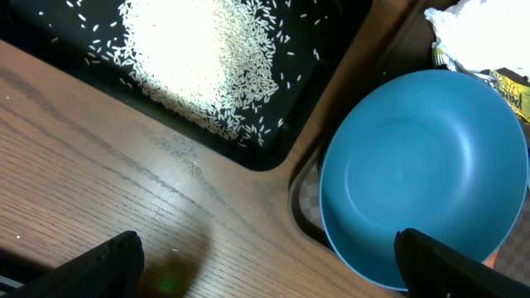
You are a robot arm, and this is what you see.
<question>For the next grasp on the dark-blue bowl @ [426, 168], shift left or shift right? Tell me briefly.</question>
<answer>right</answer>
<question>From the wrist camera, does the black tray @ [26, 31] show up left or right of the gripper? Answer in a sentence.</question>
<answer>For the black tray @ [26, 31], it's left.</answer>
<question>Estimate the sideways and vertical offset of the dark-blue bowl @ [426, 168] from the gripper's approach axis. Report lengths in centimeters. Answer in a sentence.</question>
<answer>Move 17.0 centimetres right and 7.1 centimetres down.</answer>
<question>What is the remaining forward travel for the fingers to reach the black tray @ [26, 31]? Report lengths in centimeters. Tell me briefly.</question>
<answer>17.1 centimetres more.</answer>
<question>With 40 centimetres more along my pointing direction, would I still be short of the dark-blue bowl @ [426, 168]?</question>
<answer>No.</answer>
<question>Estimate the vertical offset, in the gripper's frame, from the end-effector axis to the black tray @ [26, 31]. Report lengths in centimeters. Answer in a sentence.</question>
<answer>The black tray @ [26, 31] is 6.3 centimetres up.</answer>
